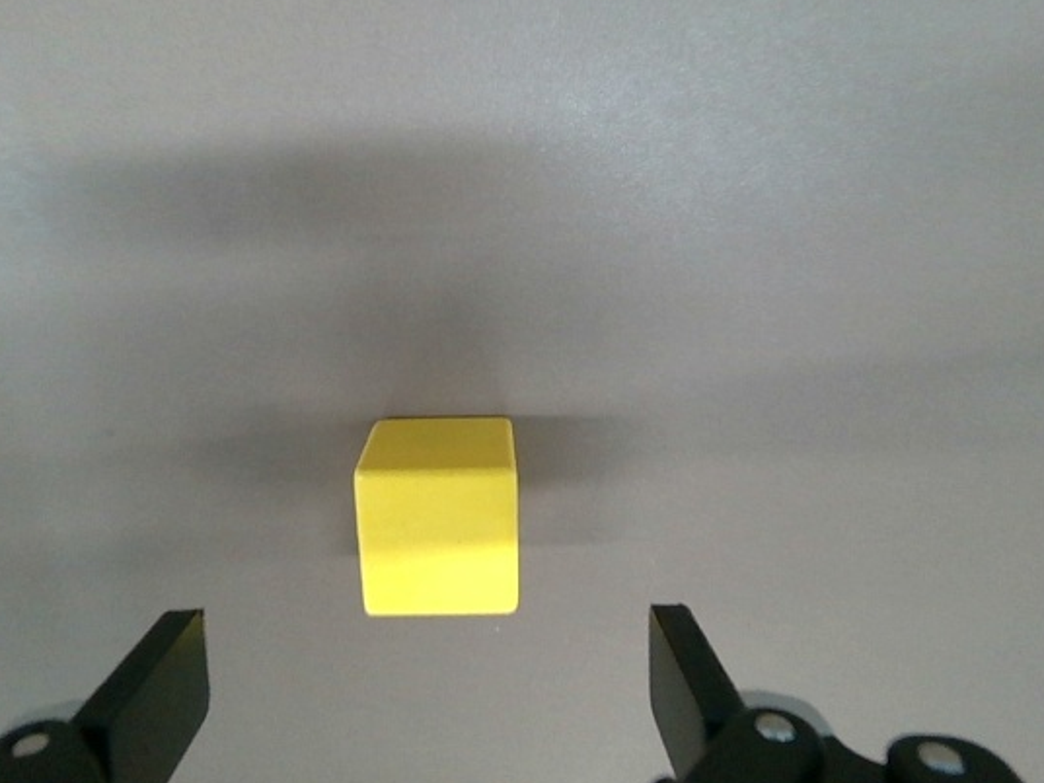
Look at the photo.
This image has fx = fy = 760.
Hey, how wide's the yellow block @ x=435, y=519? Tell me briefly.
=> 5.0 centimeters or so.
I'd like the distance from the camera to the yellow block @ x=435, y=519. Tell me briefly.
=> 22.9 centimeters.
